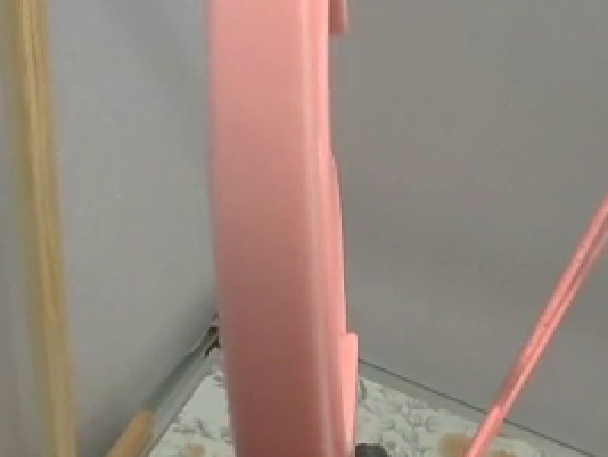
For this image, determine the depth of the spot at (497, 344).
0.790 m.
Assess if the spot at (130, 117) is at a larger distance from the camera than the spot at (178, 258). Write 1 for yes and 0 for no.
0
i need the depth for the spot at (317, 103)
0.068 m.
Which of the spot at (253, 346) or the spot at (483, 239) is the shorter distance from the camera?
The spot at (253, 346).
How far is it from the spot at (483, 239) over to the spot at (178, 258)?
0.259 m.
